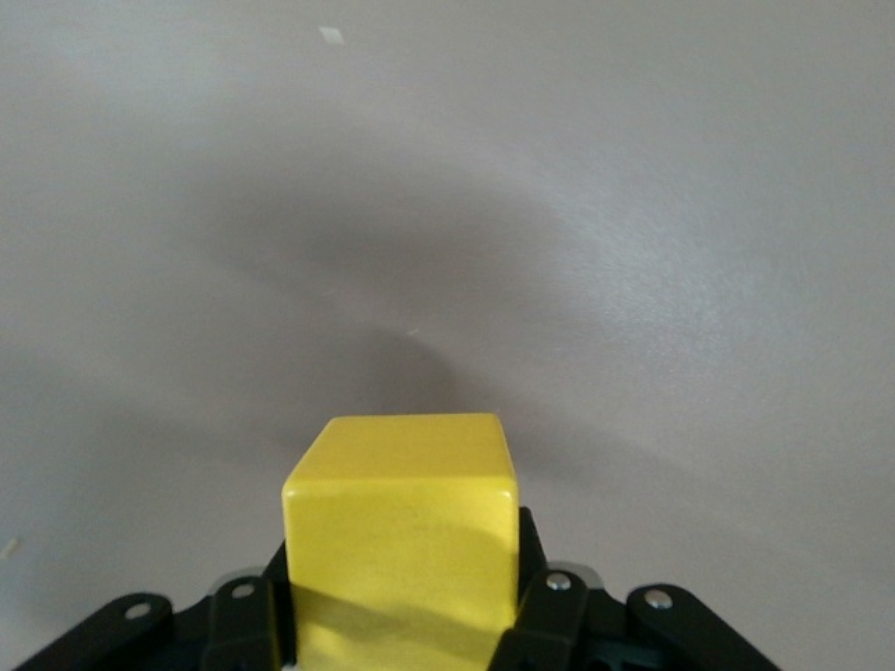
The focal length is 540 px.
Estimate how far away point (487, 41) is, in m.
0.203
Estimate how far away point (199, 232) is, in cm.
22.3
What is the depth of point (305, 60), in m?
0.209
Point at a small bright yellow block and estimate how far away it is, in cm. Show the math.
Pixel: (402, 503)
Edge pixels: (287, 542), (516, 542)
Size in the image = 516 - 287 = 229 px
Actual size ≈ 4.8 cm
Depth = focal length × actual size / size in the image = 540 × 4.8 / 229 = 11.3 cm
